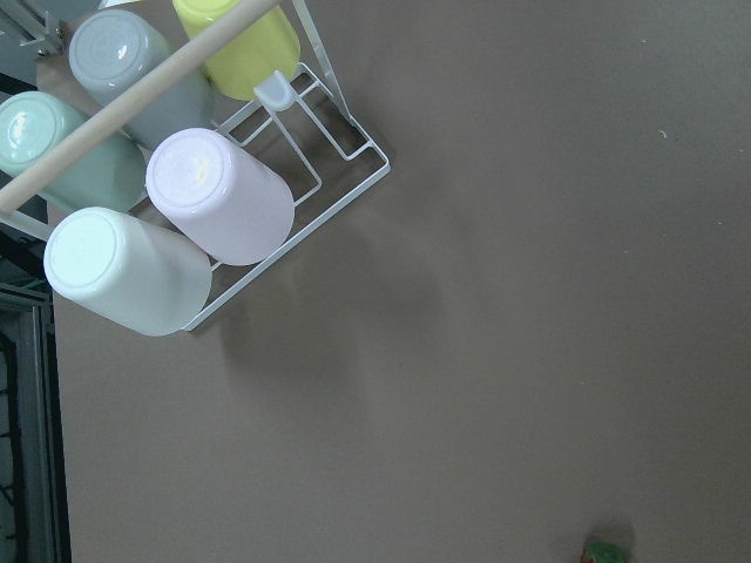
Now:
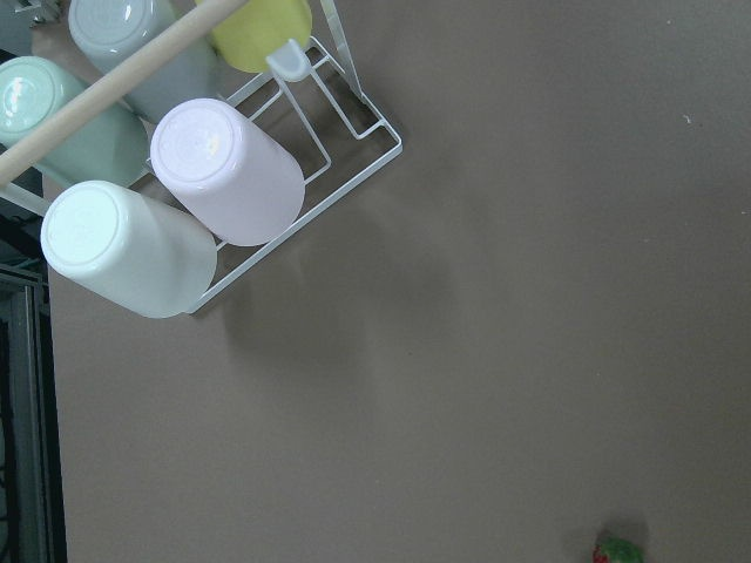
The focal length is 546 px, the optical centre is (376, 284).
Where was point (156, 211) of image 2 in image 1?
[152, 235]
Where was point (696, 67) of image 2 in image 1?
[671, 84]
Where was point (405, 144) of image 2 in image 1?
[393, 164]
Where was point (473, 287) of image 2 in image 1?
[460, 300]
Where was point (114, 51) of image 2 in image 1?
[112, 84]
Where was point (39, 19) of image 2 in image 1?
[43, 52]
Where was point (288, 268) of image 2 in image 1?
[282, 284]
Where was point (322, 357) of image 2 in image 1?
[315, 370]
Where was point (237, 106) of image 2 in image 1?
[230, 132]
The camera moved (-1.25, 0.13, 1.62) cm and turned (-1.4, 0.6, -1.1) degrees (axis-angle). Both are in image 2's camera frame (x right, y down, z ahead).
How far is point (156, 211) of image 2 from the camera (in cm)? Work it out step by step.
Same point in image 1: (152, 235)
Lens distortion: small
Corrected for the turn = (152, 235) rotated by (1.4, -0.6, 1.1) degrees = (146, 217)
Disparity in x = 146 - 156 = -10 px
Pixels from centre = 146 - 376 = -230 px
Depth = (focal length * move right - pixels from centre * move ahead) / disparity = (546 * (-1.25) - (-230) * 1.62) / (-10) = (-682.5 - (-372.6)) / (-10) = -309.9 / (-10) = 31.0 cm
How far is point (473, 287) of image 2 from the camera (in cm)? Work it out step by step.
Same point in image 1: (460, 300)
Lens distortion: small
Corrected for the turn = (460, 300) rotated by (1.4, -0.6, 1.1) degrees = (454, 288)
Disparity in x = 454 - 473 = -19 px
Pixels from centre = 454 - 376 = 78 px
Depth = (focal length * move right - pixels from centre * move ahead) / disparity = (546 * (-1.25) - 78 * 1.62) / (-19) = (-682.5 - 126.36) / (-19) = -808.86 / (-19) = 42.6 cm
